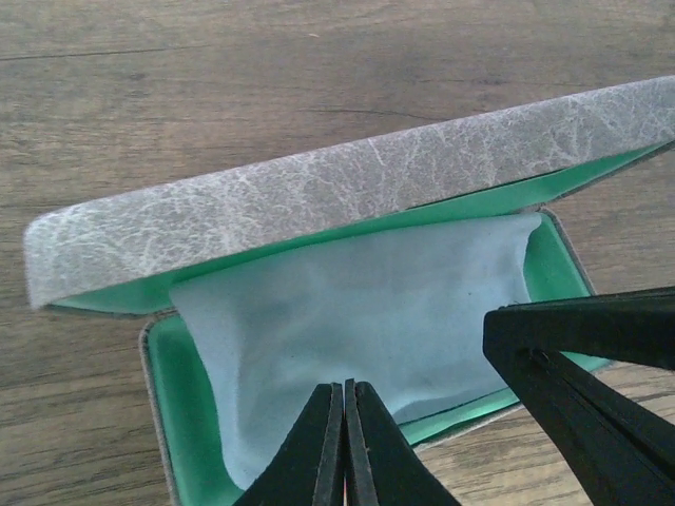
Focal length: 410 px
Question: If I want the fingers aimed exactly at the grey lid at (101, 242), how do I shift them without going forward, in m? Round it.
Answer: 0.04 left / 0.04 up

